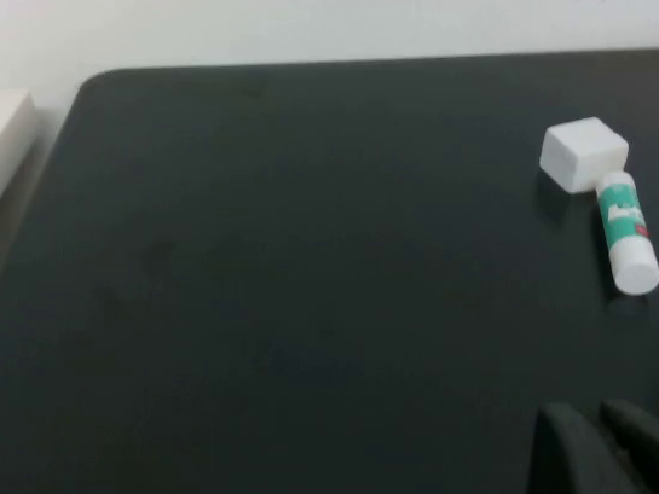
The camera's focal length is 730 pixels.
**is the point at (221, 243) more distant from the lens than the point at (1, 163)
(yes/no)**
No

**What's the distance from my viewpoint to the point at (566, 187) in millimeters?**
437 mm

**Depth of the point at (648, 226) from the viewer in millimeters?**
408 mm

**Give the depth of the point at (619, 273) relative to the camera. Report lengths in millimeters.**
362 mm

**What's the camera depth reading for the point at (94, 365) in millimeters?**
330 mm

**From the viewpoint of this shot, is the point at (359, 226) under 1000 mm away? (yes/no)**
Yes

